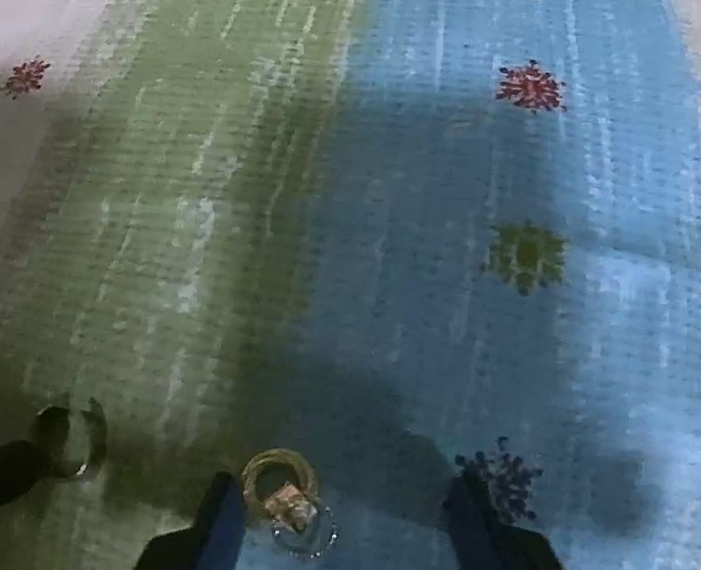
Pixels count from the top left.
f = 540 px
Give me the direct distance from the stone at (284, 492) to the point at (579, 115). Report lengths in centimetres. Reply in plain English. The vector from the stone at (284, 492) to the point at (579, 115) has a length of 13.4 centimetres.
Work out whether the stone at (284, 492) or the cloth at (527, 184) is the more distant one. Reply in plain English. Ranking the stone at (284, 492) and the cloth at (527, 184) by depth, the farther comes out as the cloth.
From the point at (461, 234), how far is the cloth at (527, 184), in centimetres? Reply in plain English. The distance from the point at (461, 234) to the cloth at (527, 184) is 2.5 centimetres.
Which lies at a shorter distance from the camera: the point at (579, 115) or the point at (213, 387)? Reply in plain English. The point at (579, 115) and the point at (213, 387) differ in depth, and the closer of them is the point at (213, 387).
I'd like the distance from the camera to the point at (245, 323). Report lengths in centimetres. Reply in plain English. From the viewpoint of this photo, the point at (245, 323) is 13.3 centimetres away.
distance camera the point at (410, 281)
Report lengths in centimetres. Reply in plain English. The point at (410, 281) has a depth from the camera of 13.4 centimetres.
